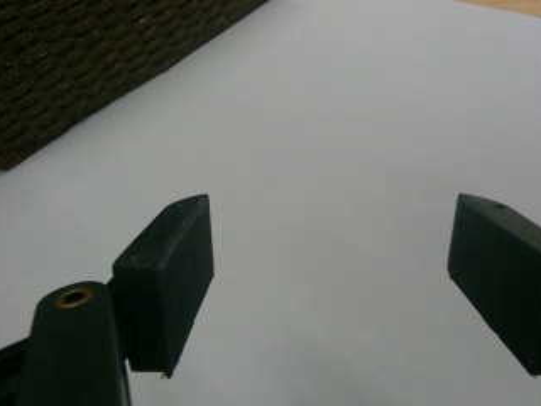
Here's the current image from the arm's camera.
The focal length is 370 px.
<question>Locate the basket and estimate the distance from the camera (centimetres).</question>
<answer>column 66, row 68, 34.9 centimeters</answer>
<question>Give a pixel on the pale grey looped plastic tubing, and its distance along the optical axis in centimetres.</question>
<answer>This photo doesn't show any pale grey looped plastic tubing.</answer>
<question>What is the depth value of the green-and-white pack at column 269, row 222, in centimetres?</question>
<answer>I don't see the green-and-white pack anywhere in the frame.</answer>
